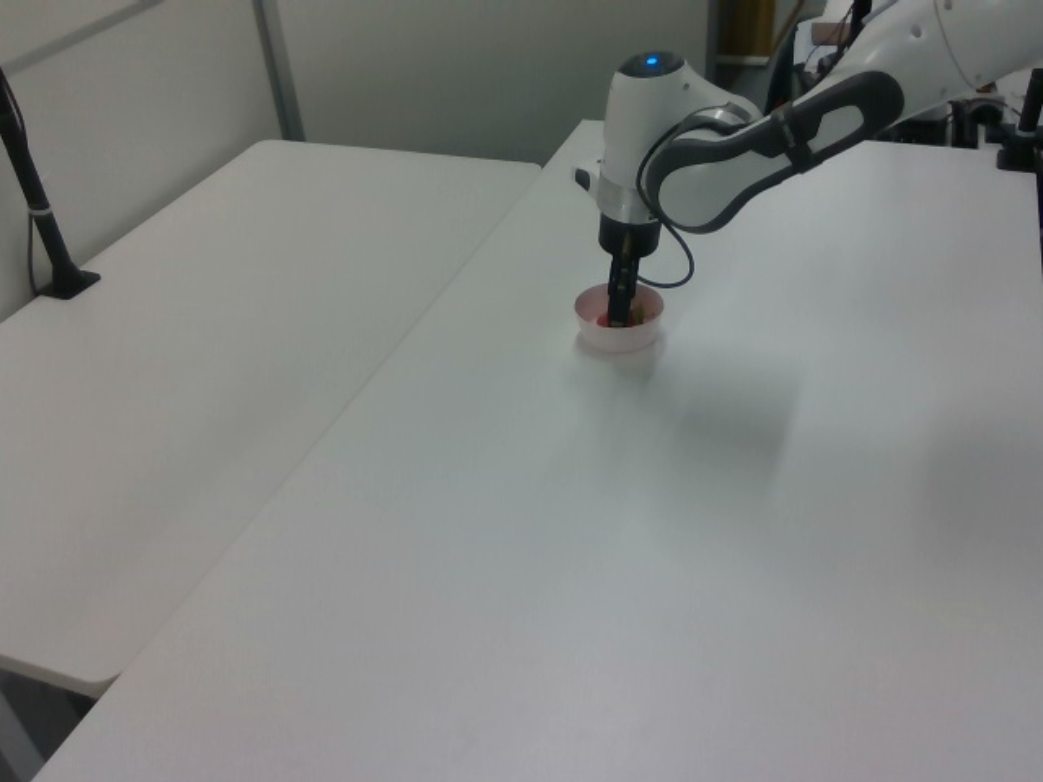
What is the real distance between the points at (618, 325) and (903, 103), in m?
0.447
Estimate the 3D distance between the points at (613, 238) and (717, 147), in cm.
23.0
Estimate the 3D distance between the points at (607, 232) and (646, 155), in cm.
12.2
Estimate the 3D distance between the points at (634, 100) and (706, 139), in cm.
10.1
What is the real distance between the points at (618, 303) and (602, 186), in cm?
14.4
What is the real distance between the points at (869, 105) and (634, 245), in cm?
33.9
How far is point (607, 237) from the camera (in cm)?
118.6
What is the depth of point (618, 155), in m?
1.102
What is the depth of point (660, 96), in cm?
104.4
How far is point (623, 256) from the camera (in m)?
1.189
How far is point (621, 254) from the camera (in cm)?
118.9
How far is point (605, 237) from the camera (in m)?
1.190
